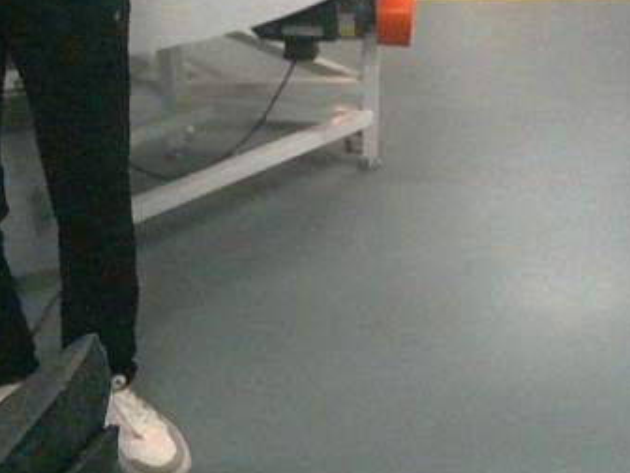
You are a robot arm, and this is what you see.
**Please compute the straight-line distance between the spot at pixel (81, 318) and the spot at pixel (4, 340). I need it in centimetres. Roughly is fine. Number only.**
13

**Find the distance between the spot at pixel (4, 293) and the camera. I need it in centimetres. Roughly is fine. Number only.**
123

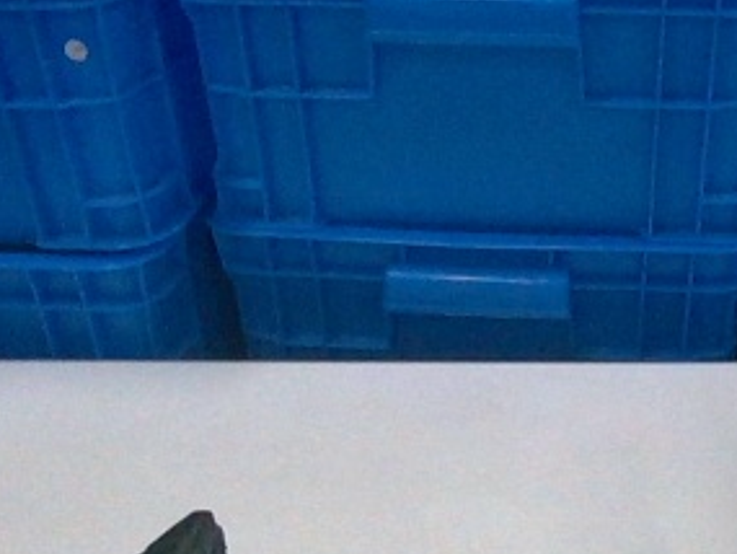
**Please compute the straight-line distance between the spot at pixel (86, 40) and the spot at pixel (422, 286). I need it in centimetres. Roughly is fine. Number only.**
21

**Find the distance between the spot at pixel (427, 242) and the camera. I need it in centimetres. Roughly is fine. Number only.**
58

